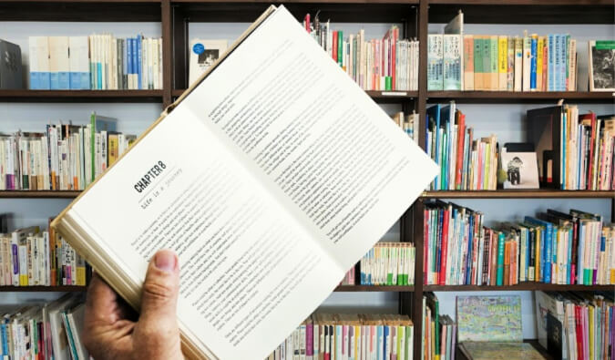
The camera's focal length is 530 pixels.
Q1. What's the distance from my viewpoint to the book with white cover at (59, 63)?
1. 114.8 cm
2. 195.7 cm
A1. 2. 195.7 cm

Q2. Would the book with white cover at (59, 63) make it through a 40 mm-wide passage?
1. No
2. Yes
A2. 1. No

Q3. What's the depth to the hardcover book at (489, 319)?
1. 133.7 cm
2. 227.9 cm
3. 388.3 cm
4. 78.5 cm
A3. 2. 227.9 cm

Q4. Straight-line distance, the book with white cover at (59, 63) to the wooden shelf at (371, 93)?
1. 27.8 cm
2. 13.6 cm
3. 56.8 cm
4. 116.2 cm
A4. 4. 116.2 cm

